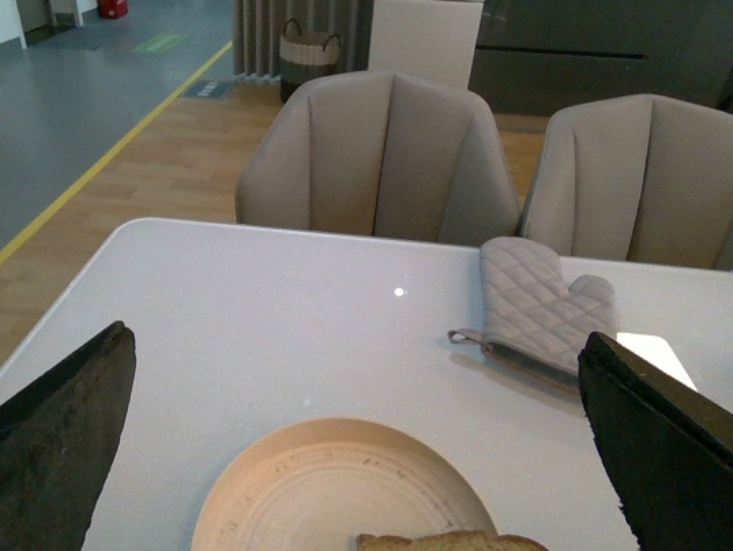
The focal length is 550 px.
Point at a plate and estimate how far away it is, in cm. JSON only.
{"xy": [319, 484], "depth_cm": 44.6}
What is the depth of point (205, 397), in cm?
53.5
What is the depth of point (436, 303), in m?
0.674
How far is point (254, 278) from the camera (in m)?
0.721
